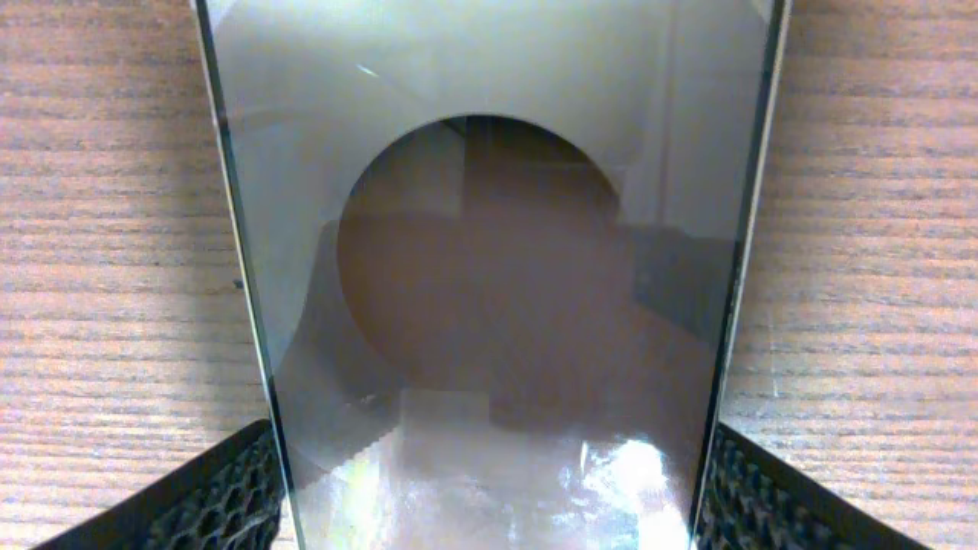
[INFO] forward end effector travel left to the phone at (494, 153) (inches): 0.3
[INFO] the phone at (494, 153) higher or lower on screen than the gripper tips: higher
